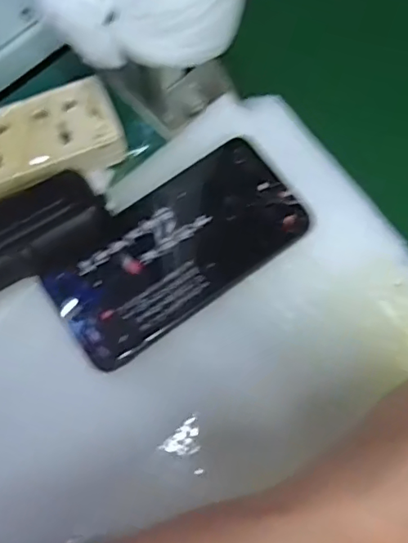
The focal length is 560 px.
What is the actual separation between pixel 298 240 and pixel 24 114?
187mm

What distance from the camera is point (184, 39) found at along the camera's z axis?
267mm

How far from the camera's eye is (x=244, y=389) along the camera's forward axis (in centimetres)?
32.8

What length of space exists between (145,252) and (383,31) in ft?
2.181

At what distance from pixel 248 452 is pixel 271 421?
0.021 metres

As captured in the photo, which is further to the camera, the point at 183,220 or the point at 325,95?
the point at 325,95

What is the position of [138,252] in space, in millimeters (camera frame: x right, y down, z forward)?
(-39, -11, 327)

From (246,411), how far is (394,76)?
65.9 cm

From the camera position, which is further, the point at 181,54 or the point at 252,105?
the point at 252,105

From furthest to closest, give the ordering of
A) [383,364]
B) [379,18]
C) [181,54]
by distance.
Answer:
[379,18], [383,364], [181,54]

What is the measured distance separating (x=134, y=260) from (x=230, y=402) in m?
0.099

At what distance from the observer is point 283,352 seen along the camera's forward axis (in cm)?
33.0

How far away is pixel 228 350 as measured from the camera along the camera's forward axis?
0.330 meters

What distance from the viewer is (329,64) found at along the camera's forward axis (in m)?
0.846

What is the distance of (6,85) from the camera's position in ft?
1.231

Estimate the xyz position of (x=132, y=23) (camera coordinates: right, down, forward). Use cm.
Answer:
(-3.4, -11.6, 25.4)

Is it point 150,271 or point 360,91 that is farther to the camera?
point 360,91

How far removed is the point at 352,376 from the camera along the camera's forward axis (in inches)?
12.80

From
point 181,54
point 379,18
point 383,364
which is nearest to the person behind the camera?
point 181,54

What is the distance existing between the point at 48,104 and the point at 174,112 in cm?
8.0

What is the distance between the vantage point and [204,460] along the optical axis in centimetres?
31.9

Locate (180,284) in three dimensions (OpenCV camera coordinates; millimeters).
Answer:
(-14, 7, 322)

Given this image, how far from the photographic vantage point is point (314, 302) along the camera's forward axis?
332 mm
